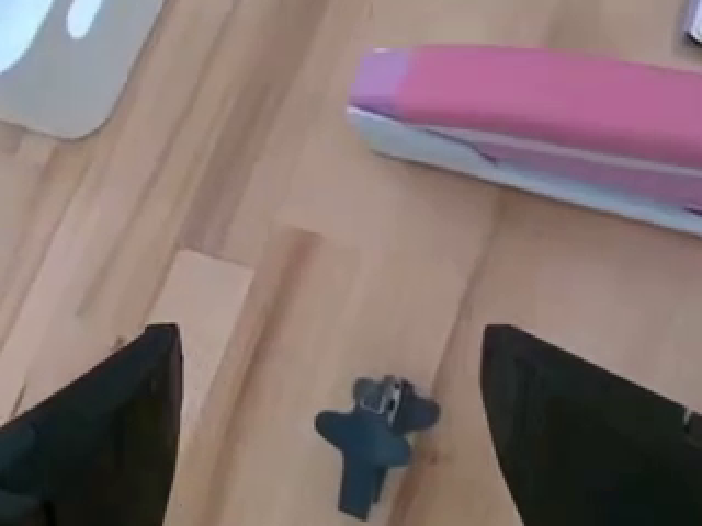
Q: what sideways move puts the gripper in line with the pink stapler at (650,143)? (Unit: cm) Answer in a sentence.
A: In the left-right direction, the pink stapler at (650,143) is displaced from the claw by 11.5 cm to the right.
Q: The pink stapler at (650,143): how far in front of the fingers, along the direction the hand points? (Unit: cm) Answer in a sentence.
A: The remaining forward travel before the fingers are even with the pink stapler at (650,143) is 13.6 cm.
